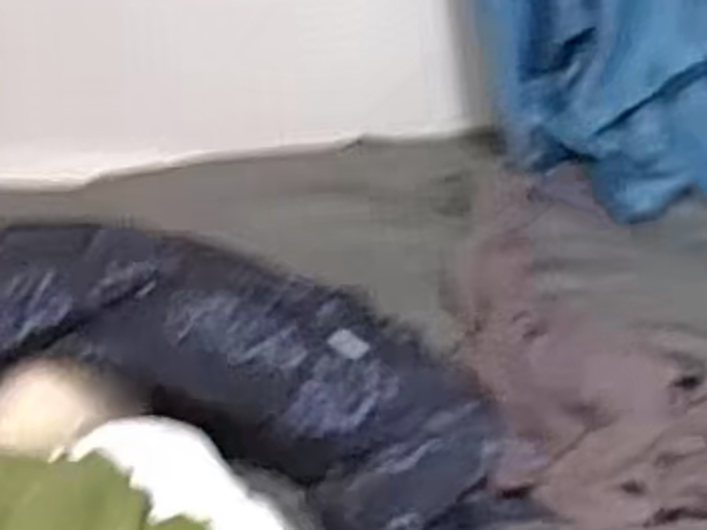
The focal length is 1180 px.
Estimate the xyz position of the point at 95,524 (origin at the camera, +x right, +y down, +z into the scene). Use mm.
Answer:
(-247, 249, 1105)

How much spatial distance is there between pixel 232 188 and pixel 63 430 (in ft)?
2.448

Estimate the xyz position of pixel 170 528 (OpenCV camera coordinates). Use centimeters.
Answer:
(-17.7, 25.3, 111.8)

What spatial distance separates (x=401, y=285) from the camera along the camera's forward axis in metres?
2.028

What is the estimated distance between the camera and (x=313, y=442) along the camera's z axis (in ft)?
4.410

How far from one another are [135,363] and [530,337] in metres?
0.535

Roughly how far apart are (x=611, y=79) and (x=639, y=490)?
29.13 inches

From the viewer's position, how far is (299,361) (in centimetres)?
135.9

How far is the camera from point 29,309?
1.293 metres

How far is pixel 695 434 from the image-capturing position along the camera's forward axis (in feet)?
4.430

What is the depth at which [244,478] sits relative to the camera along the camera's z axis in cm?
138.7

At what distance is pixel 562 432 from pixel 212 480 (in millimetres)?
408

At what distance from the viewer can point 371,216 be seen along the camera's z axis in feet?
6.624

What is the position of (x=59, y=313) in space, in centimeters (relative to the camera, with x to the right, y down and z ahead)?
(-33.1, 5.5, 129.5)

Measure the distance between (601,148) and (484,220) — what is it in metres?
0.332

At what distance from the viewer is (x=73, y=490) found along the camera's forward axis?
114.1cm

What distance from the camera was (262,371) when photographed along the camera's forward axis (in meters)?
1.337

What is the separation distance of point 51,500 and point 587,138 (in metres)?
1.113
